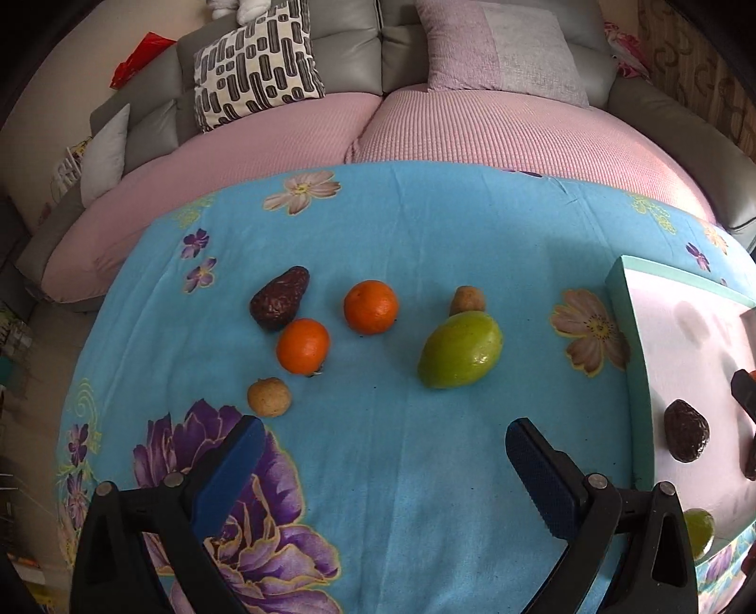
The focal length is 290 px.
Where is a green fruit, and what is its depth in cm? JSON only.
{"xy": [463, 348], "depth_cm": 14.9}
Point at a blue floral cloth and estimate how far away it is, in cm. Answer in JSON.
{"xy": [384, 495], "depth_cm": 13.8}
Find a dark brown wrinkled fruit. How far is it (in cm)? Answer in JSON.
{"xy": [274, 305], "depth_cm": 18.8}
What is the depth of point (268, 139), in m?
0.431
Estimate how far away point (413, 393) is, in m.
0.168
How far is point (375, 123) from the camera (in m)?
0.439
